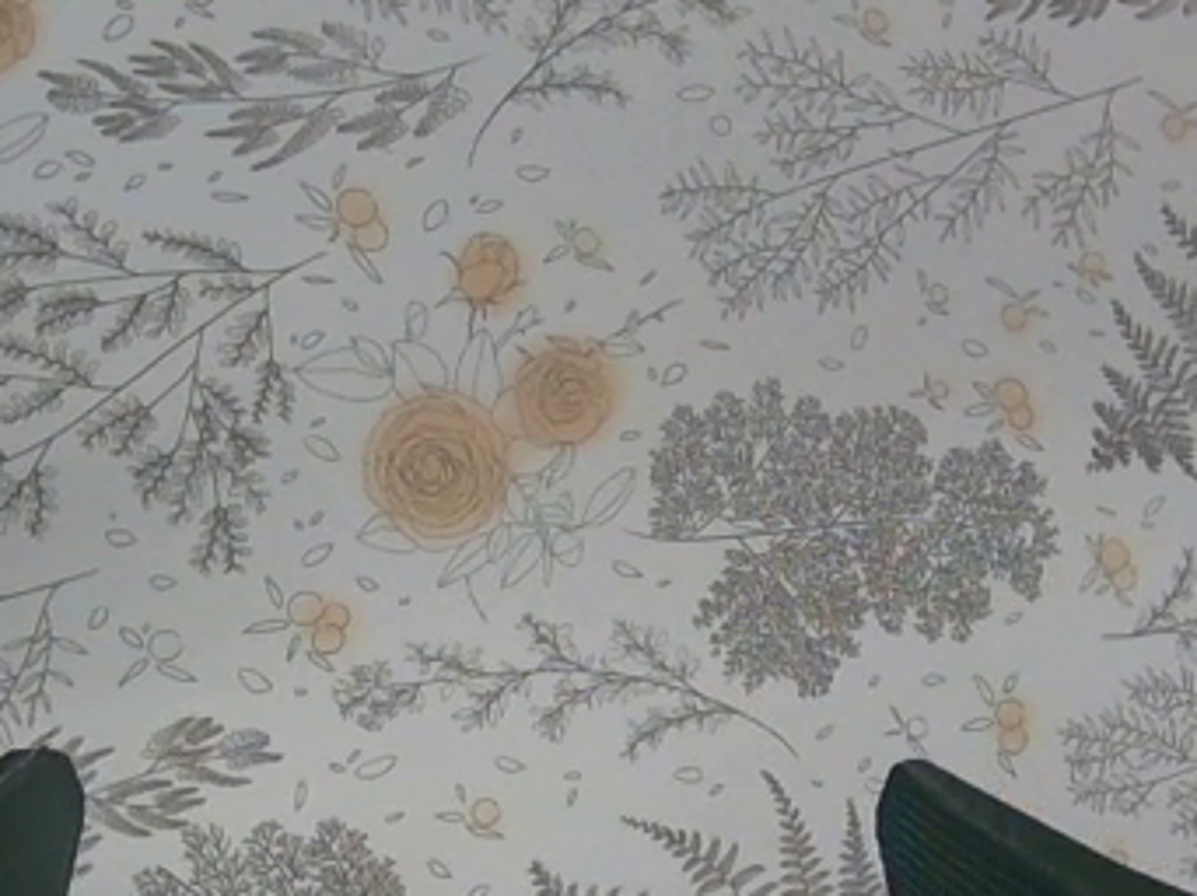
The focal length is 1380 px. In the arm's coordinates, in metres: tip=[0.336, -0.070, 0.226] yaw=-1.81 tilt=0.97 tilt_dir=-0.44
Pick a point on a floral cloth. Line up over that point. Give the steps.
Floral cloth: at (502, 327)
Spot straight below the gripper: (252, 742)
Offset right in the image ≈ 0.064 m
Offset up in the image ≈ 0.111 m
Image right, in the arm's axes = (cos(yaw), sin(yaw)) = (cos(-1.81), sin(-1.81)) = (-0.237, -0.972)
Image up, in the arm's axes = (-sin(yaw), cos(yaw)) = (0.972, -0.237)
Move = offset right · image right + offset up · image up = 0.064 · (-0.237, -0.972) + 0.111 · (0.972, -0.237) = (0.093, -0.089) m
Target = tip + move = (0.336, -0.070) + (0.093, -0.089) = (0.429, -0.159) m
Length of the move = √(0.093² + (-0.089)²) = 0.129 m
Lined up already (within 0.02 m)? 0.129 ≥ 0.02, so no
